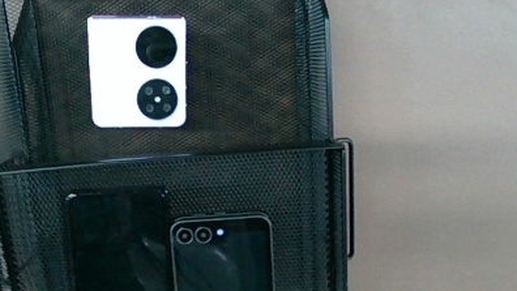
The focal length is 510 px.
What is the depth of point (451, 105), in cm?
48.1
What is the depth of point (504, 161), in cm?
49.3
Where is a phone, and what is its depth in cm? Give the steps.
Pixel: (120, 257)
Edge pixels: (75, 290), (170, 287)
Size in pixels = √((170 - 75)² + (290 - 287)²) = 95 px
True size ≈ 7.0 cm
Depth = focal length × true size / size in pixels = 510 × 7.0 / 95 = 37.6 cm
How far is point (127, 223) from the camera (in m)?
0.357
